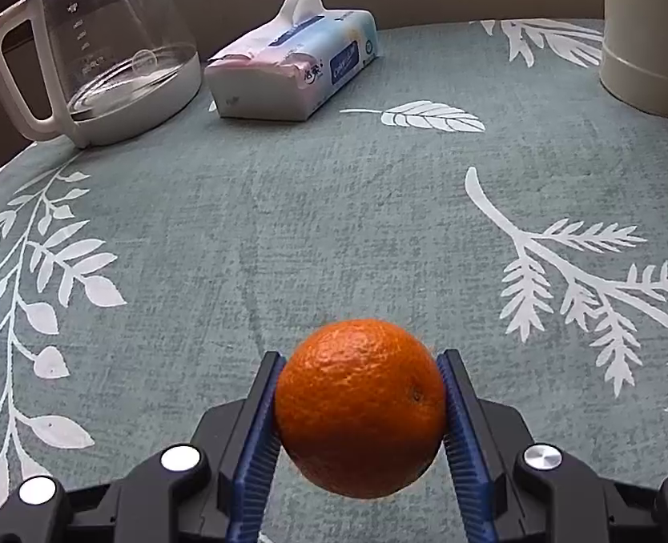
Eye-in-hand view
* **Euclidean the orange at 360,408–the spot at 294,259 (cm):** 14.7
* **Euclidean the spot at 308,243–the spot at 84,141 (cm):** 31.1
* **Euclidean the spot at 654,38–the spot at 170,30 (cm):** 40.6
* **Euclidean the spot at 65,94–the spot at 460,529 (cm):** 46.5
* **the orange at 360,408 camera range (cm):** 9.2
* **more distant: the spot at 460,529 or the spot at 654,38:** spot at 654,38
